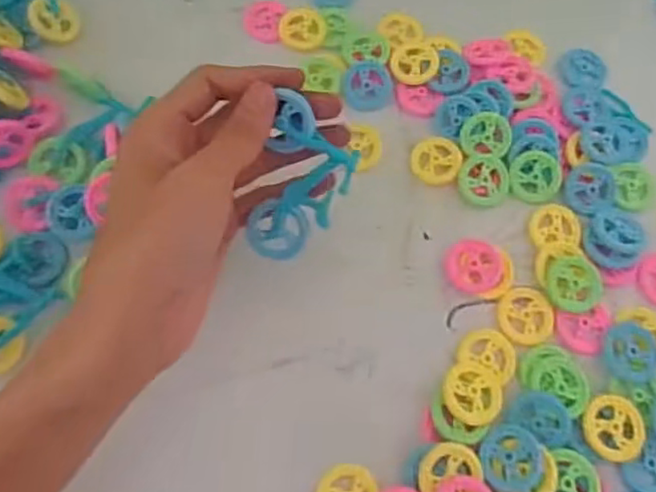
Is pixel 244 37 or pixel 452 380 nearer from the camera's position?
pixel 452 380

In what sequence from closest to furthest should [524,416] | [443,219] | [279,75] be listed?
[279,75]
[524,416]
[443,219]

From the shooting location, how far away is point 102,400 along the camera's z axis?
0.246 meters

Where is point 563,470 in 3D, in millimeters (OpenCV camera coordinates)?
(113, 103, 321)

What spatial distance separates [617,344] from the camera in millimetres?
342

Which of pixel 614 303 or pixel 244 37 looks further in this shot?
pixel 244 37

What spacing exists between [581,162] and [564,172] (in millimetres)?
11

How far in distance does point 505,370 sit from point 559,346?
32mm

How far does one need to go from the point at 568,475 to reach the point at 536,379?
0.044 metres

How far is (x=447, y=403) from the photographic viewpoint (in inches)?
12.93

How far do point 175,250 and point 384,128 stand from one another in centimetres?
17.7

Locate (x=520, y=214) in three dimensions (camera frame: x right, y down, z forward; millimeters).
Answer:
(112, -20, 365)

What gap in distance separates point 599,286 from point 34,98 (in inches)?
13.19

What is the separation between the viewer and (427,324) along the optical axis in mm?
350

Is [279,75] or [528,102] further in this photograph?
[528,102]

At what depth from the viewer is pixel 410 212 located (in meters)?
0.363

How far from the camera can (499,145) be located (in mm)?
364

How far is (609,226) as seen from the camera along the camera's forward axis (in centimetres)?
35.4

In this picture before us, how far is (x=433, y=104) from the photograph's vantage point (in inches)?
14.89

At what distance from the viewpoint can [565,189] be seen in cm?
36.5

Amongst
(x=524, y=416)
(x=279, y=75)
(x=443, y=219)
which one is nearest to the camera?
(x=279, y=75)

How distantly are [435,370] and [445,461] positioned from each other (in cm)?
4.3

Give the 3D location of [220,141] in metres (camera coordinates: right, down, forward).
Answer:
(-0.043, -0.043, 0.255)
